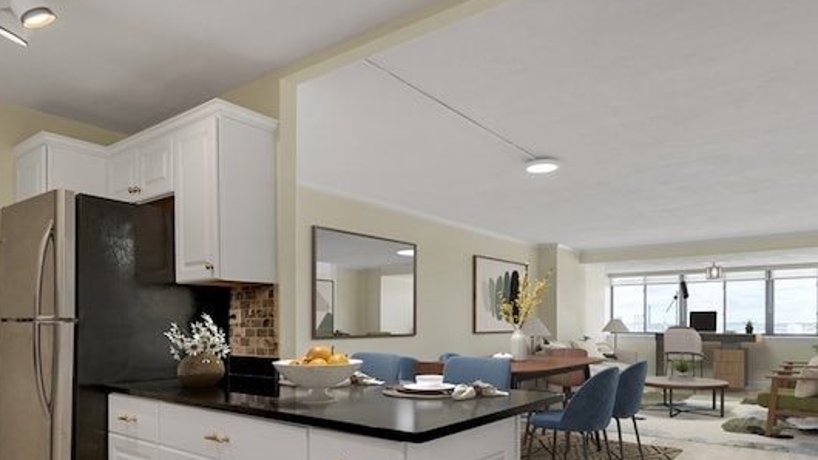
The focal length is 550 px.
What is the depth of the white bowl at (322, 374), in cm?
211.3
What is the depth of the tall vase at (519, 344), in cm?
498.4
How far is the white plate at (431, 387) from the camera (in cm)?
215.4
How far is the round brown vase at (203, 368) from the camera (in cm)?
243.8
